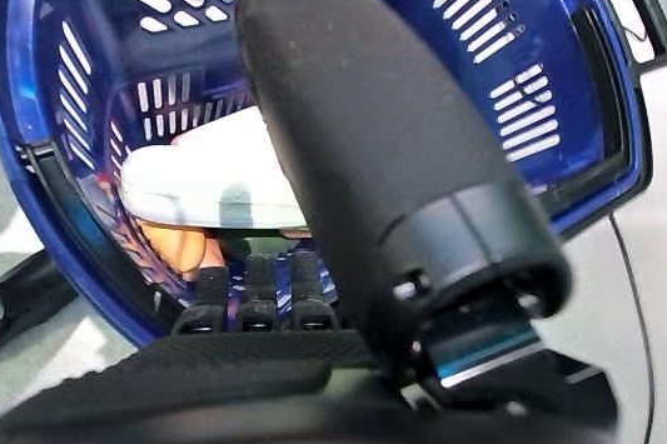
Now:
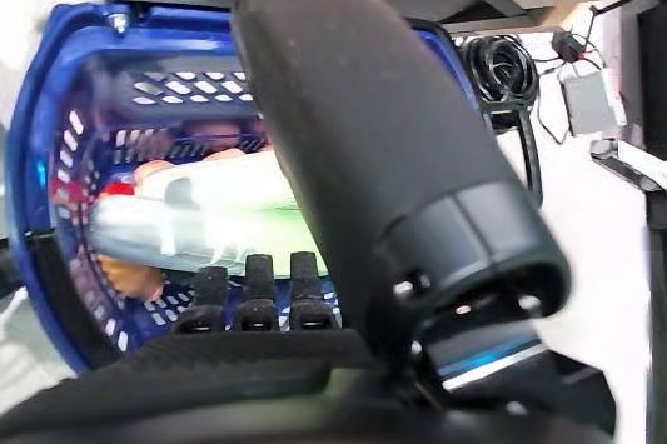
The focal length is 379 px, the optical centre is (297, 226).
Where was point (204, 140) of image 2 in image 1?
[236, 91]
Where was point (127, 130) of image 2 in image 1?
[146, 82]
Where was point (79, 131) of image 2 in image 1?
[83, 63]
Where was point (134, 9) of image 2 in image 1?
out of view
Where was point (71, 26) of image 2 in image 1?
out of view
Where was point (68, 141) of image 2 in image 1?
[68, 62]
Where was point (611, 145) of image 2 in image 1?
out of view
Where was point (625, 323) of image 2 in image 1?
out of view
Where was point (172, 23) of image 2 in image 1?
out of view
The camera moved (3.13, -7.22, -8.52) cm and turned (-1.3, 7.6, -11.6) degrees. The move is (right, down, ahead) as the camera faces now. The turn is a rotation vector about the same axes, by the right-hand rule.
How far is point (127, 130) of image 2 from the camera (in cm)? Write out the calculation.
Same point in image 1: (146, 82)
Lens distortion: small
Without the rotation = (146, 82) rotated by (1.3, -7.6, 11.6) degrees = (119, 28)
Disparity in y = 28 − 130 = -102 px
Pixels from centre = 28 − 226 = -198 px
Depth = (focal length × move down − pixels from centre × move ahead) / disparity = (379 × (-7.22) − (-198) × (-8.52)) / (-102) = (-2736.38 − 1686.96) / (-102) = -4423.34 / (-102) = 43.4 cm
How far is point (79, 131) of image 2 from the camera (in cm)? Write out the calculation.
Same point in image 1: (83, 63)
Lens distortion: small
Without the rotation = (83, 63) rotated by (1.3, -7.6, 11.6) degrees = (52, -11)
Disparity in y = -11 − 131 = -142 px
Pixels from centre = -11 − 226 = -237 px
Depth = (focal length × move down − pixels from centre × move ahead) / disparity = (379 × (-7.22) − (-237) × (-8.52)) / (-142) = (-2736.38 − 2019.24) / (-142) = -4755.62 / (-142) = 33.5 cm
